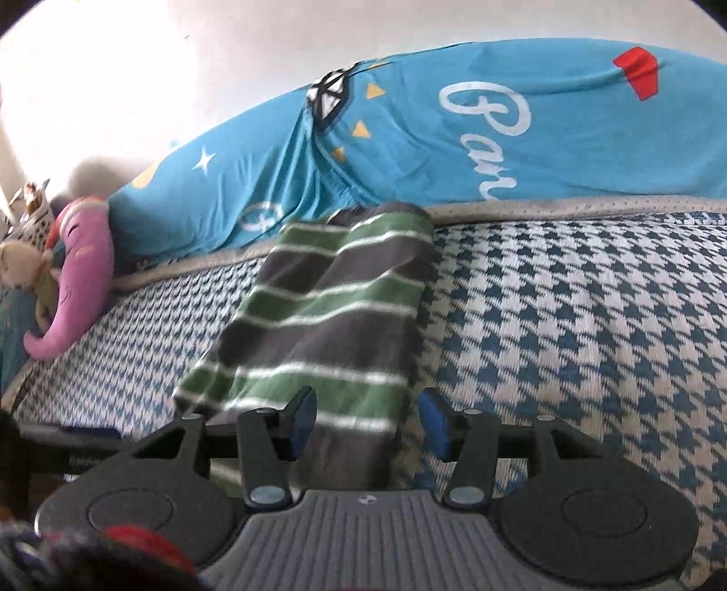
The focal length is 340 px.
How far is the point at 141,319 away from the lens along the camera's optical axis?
0.403 m

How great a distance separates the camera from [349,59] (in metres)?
0.328

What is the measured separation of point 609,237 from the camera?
0.223 m

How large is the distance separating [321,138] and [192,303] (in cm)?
24.0

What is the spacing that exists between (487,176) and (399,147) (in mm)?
90

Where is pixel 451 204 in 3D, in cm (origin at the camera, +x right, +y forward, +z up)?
(8.2, 30.8, 11.0)

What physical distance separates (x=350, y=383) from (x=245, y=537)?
0.503 ft

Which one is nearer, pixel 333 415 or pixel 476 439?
pixel 476 439

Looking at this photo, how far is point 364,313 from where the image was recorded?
0.722 ft

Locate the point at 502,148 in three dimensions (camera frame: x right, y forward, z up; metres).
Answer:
(0.125, 0.270, 0.157)

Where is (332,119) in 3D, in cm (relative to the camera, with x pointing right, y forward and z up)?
(-3.5, 30.9, 20.6)

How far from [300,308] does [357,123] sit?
7.79 inches

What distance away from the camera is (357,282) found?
25.1 cm

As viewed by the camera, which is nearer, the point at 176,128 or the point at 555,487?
the point at 555,487

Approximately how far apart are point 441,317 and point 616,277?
0.441 ft

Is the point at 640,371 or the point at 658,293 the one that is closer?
the point at 640,371

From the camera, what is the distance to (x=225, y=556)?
3.9 cm

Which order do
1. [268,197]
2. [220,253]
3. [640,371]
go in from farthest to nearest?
[220,253], [268,197], [640,371]

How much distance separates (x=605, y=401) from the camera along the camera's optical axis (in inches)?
5.62

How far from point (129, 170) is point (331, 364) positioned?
65.6 centimetres

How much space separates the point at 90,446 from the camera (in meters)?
0.152

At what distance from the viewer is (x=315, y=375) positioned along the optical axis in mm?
203

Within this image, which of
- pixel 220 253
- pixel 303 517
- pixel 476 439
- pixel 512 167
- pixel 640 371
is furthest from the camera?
pixel 220 253
